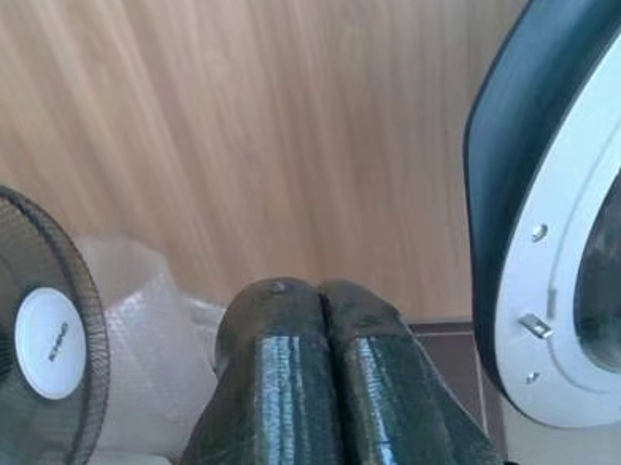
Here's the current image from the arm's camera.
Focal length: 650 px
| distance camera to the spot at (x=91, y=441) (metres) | 0.645 |
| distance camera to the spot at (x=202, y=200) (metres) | 0.885 |
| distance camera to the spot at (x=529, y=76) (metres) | 0.352 |
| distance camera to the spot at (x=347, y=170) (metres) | 0.831 |
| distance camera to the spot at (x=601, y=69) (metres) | 0.342 |
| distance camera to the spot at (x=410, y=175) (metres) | 0.825 |
